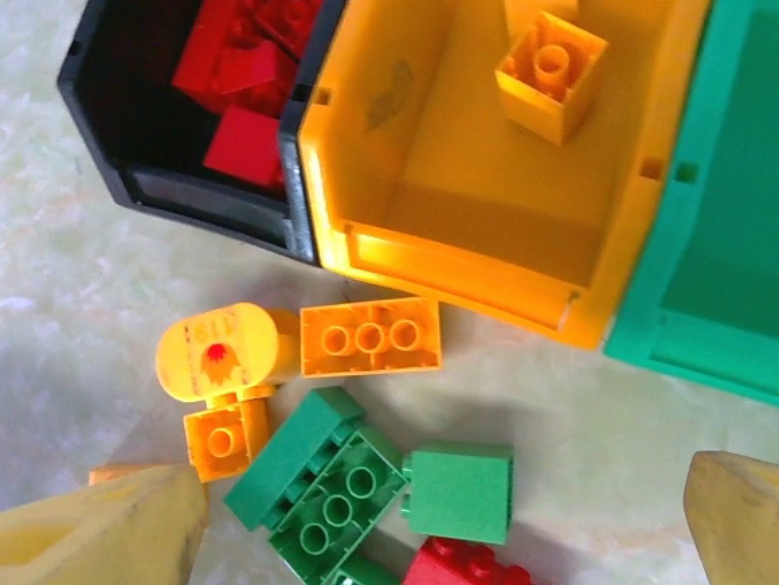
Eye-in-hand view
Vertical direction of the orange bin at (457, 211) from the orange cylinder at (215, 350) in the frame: up
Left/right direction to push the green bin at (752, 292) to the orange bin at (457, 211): left.
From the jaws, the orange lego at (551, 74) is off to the right as seen in the photo.
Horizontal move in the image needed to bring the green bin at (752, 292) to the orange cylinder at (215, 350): left.
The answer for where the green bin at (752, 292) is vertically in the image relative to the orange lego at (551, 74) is down.
